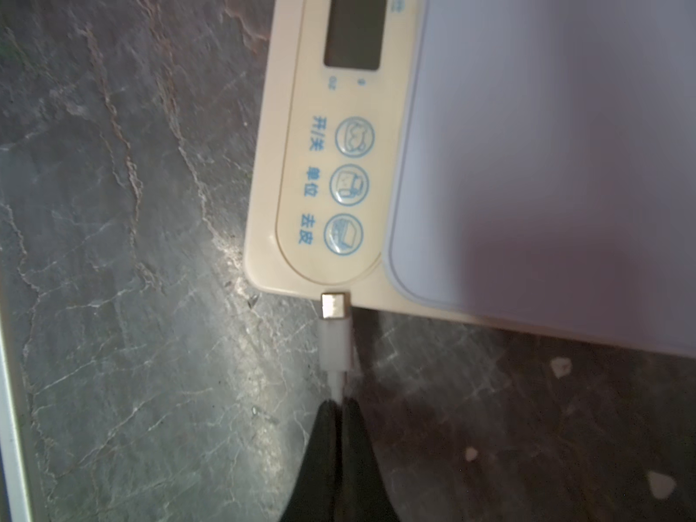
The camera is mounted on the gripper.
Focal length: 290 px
The distance from the camera to point <486, 331> is 0.111 m.
Seen from the camera, point <458, 394> lies at a depth of 0.111 m.
The segment joining point <21, 445> and point <486, 331> has a length of 0.195 m.
In camera coordinates, point <13, 245> has a depth of 0.119 m.
In this image, the depth of point <242, 237> is roughly 0.115 m.
